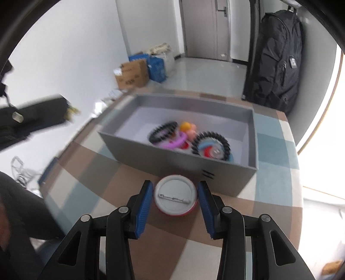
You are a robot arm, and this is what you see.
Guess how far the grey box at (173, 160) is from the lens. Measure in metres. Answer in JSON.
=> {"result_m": 0.127}
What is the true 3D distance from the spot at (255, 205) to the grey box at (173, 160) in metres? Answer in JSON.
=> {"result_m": 0.114}
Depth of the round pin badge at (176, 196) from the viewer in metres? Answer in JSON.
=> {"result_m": 0.116}
